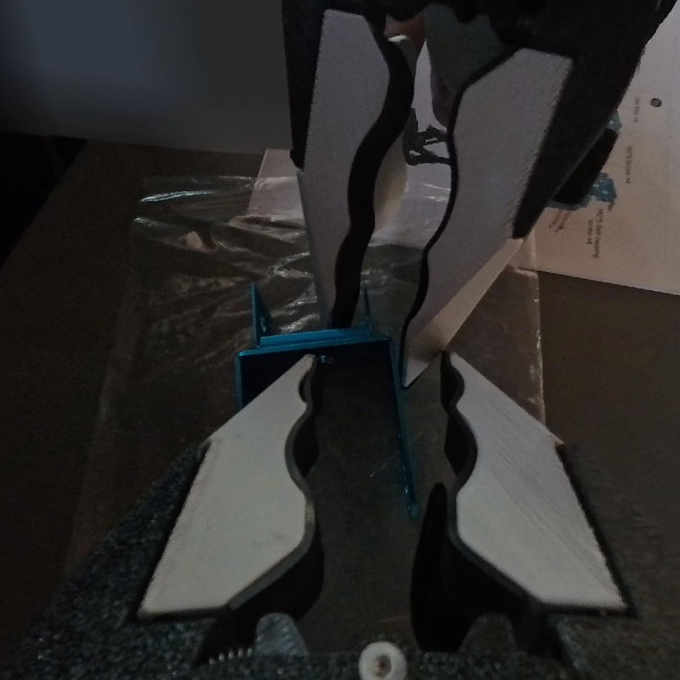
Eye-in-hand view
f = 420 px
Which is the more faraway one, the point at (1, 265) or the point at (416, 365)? the point at (1, 265)
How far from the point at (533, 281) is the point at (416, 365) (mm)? 74 mm
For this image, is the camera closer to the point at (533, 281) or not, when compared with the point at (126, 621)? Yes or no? no
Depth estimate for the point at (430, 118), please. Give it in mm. 215 mm
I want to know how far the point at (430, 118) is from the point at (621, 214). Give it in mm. 100 mm
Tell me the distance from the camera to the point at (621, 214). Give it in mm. 187 mm
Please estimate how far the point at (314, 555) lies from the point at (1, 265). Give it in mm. 209 mm
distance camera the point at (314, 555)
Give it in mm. 68 mm
